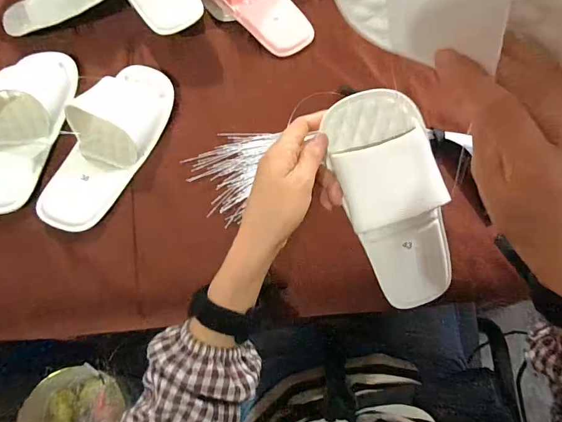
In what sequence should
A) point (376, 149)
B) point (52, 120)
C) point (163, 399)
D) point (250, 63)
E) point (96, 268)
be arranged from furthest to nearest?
point (250, 63) > point (52, 120) > point (96, 268) > point (376, 149) > point (163, 399)

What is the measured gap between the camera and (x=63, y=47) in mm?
510

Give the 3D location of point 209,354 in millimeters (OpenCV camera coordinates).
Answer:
(-58, 117, 294)

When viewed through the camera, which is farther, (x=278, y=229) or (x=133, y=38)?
(x=133, y=38)

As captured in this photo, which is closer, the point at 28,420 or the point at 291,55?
the point at 291,55

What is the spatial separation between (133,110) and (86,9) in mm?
190

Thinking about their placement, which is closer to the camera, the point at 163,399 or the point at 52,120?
the point at 163,399

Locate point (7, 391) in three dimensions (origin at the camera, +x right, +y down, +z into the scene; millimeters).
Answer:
(-564, 373, 755)

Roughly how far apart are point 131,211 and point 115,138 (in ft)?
0.329

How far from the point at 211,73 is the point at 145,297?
0.307 meters

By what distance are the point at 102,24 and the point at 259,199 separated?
41.8 cm

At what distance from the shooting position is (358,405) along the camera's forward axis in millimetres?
402

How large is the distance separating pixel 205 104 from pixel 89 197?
0.186 m

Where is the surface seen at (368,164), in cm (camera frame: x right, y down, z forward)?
(7.9, -4.2, 32.1)

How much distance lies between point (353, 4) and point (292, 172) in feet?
0.422

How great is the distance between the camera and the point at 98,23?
20.66 inches

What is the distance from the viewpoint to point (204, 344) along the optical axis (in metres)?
0.296

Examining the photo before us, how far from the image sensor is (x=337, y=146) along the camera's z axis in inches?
13.36

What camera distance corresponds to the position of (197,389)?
0.283m

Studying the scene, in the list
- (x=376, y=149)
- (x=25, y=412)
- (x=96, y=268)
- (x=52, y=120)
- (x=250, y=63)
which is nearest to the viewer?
(x=376, y=149)

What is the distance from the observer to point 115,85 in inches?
18.49

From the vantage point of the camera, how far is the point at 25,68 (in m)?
0.480

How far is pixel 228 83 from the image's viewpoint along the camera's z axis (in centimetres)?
50.3
